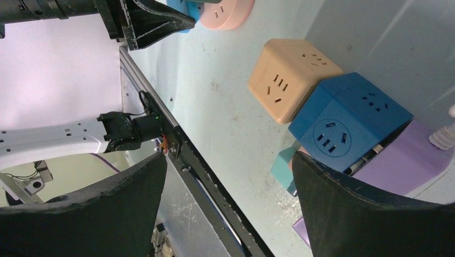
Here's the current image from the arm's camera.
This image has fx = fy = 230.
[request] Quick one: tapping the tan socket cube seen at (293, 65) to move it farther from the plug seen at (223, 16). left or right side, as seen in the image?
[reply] left
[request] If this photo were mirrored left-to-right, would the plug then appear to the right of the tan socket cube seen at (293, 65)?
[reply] yes
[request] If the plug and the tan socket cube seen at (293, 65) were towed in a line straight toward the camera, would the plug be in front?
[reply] no
